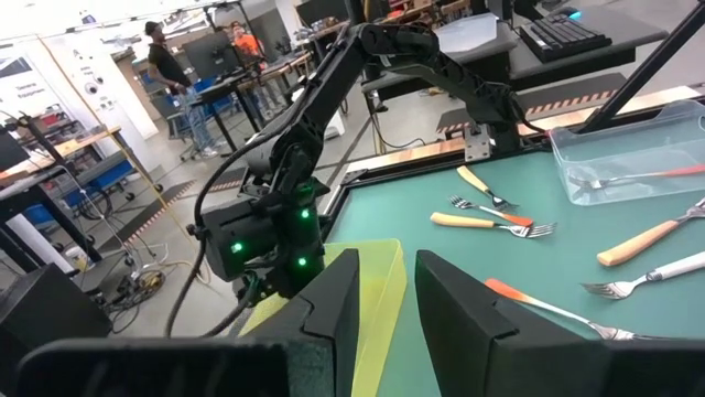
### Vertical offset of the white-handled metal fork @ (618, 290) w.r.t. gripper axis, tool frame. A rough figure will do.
17 centimeters down

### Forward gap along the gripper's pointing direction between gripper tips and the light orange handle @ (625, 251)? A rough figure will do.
28 centimeters

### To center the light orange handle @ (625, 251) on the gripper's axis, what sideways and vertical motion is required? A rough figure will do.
31 centimeters right / 15 centimeters down

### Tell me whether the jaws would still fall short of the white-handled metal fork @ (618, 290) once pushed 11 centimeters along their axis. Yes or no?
yes

